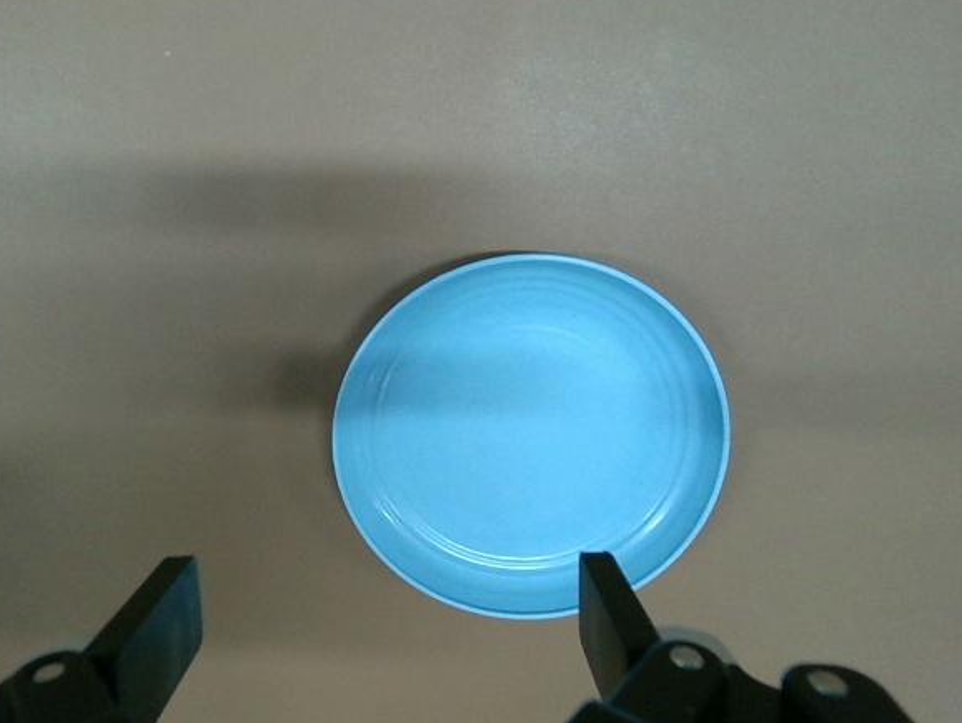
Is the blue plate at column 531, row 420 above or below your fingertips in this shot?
above

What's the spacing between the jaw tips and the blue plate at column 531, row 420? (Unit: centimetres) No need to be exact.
18

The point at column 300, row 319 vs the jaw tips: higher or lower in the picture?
higher

